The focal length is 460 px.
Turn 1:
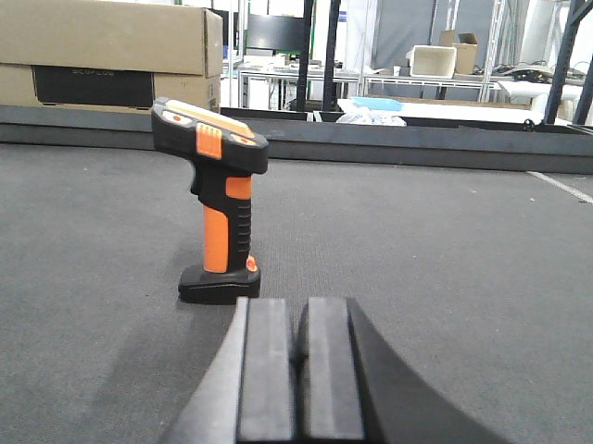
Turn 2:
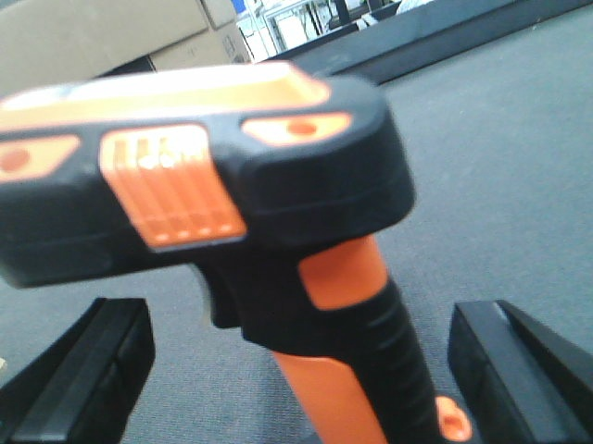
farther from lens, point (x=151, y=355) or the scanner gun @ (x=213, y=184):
Point (x=151, y=355).
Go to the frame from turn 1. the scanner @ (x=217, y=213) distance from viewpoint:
0.418 m.
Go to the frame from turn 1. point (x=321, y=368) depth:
0.086 m.
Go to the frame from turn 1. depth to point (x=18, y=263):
0.487 m.
